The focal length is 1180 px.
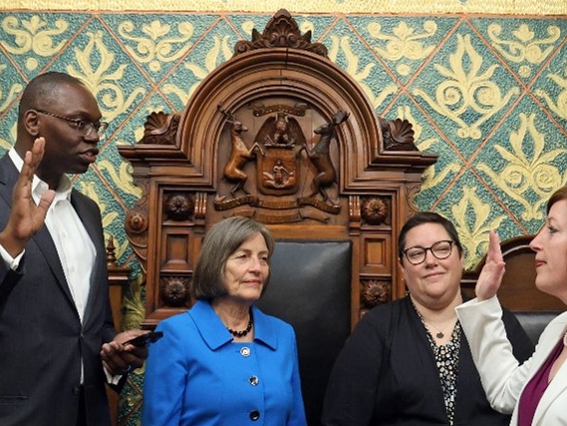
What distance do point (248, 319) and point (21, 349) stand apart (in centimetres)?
79

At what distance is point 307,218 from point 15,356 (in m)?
1.80

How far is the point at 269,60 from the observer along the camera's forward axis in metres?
4.76

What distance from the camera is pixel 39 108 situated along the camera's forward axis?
3.33 m

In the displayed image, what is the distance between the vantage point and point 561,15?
16.4ft

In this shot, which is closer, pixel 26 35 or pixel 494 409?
pixel 494 409

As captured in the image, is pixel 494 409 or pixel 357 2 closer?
pixel 494 409

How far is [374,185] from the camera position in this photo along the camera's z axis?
4.71 metres

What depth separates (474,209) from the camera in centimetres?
487

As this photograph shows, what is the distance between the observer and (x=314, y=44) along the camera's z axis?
477cm

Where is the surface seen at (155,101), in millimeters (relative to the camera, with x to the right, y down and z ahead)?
(-533, -467, 4909)

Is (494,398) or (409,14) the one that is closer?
(494,398)

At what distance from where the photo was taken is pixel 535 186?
488cm

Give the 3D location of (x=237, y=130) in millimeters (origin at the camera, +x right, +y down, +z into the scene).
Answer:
(-186, -338, 4783)

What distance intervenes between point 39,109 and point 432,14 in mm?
2203

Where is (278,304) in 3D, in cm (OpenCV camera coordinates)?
(-2, 35, 452)

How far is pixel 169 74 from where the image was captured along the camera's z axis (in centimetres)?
493

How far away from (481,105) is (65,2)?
1.82m

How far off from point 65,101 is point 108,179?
154 cm

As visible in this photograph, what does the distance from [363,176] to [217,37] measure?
0.88 metres

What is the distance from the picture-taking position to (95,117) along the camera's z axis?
3381 mm
